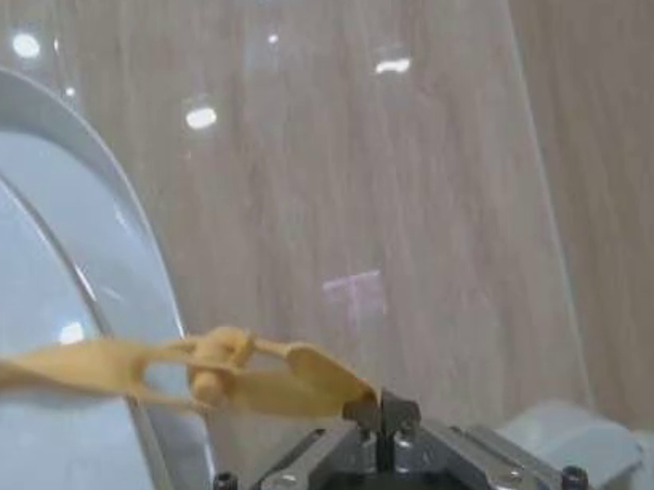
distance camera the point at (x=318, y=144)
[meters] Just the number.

0.598

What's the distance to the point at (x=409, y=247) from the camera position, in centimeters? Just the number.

57.9

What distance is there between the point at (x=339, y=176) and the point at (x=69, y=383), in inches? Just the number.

17.3

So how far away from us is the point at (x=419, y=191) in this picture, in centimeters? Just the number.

58.6

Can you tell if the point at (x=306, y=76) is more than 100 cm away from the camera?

No.

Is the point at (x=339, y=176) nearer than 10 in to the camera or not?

No.

